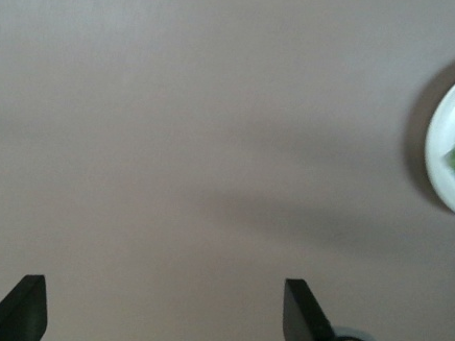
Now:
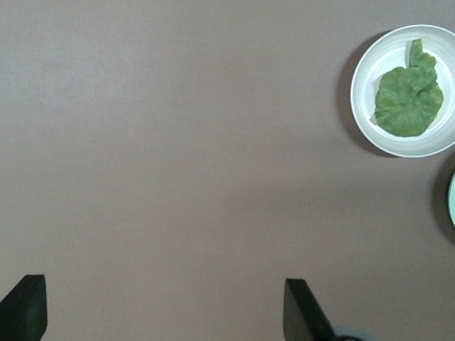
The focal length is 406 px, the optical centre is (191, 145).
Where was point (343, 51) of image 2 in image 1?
[442, 57]
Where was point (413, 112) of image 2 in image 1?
out of view
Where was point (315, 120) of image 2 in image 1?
[371, 137]
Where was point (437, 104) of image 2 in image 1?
out of view
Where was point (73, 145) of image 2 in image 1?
[43, 72]
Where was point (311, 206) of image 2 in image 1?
[327, 243]
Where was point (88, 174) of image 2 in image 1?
[52, 117]
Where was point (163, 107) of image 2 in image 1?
[177, 58]
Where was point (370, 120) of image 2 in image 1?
[443, 158]
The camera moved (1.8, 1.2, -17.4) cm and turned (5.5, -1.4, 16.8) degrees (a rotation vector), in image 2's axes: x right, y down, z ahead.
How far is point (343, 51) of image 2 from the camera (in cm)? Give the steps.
Match in image 1: (442, 57)
Lens distortion: small
Corrected for the turn = (442, 57) rotated by (-5.5, 1.4, -16.8) degrees = (419, 27)
Shift in x = 419 - 343 = 76 px
Pixels from centre = 419 - 191 = 228 px
Depth = (focal length · move right - pixels from centre · move ahead) / shift = (406 · 1.8 - 228 · (-17.4)) / 76 = (730.8 - (-3967.2)) / 76 = 4698 / 76 = 61.8 cm
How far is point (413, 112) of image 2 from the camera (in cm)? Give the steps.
Match in image 1: out of view, so can't triangulate
Depth by eye ≈ 61.2 cm
